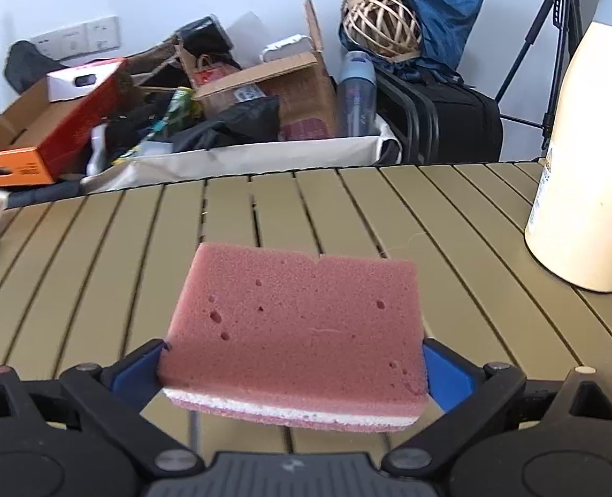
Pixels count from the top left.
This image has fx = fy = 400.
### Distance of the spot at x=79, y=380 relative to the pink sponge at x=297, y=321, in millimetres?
I'd say 81 millimetres.

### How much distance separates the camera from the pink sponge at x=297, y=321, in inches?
I'd estimate 5.7 inches.

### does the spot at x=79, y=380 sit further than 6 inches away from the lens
no

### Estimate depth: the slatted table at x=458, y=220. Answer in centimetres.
That's 44.2 centimetres.

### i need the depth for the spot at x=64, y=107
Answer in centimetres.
The depth is 72.8 centimetres.

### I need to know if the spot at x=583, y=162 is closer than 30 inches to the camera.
yes

